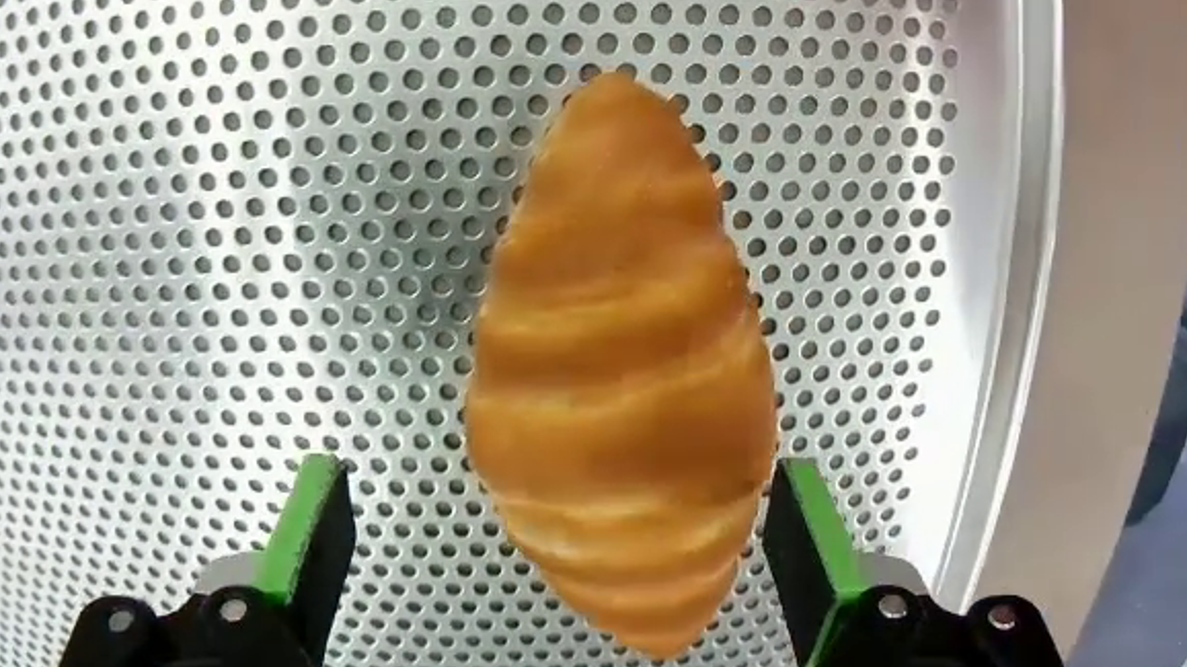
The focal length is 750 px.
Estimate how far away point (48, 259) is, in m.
0.172
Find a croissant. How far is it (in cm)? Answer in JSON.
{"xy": [623, 393], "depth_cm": 13.9}
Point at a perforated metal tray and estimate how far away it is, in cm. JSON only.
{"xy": [231, 87], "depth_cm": 16.3}
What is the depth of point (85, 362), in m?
0.179
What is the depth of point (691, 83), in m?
0.168
